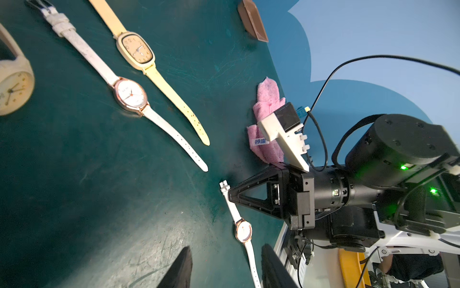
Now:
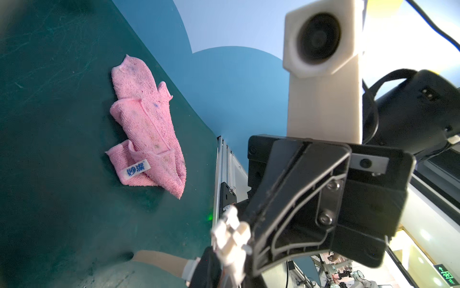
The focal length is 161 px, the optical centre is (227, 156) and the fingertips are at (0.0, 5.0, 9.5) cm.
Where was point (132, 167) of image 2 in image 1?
[259, 139]
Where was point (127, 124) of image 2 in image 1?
[260, 116]
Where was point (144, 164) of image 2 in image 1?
[266, 140]
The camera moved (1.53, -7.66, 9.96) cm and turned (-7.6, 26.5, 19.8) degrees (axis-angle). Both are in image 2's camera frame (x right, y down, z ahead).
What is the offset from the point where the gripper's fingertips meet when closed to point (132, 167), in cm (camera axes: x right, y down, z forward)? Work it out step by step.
Match in image 1: (259, 139)
Lens distortion: small, but non-square pixels can throw off triangulation
Depth ≈ 19.5 cm
Right of the camera ≈ -11.4 cm
Down from the camera ≈ 1.1 cm
From the fingertips = (right, down, depth) - fingertips = (-11.4, 1.1, 19.5) - (0.0, 5.0, 9.5) = (-11.4, -3.9, 10.0) cm
Is that point where the fingertips would close? no
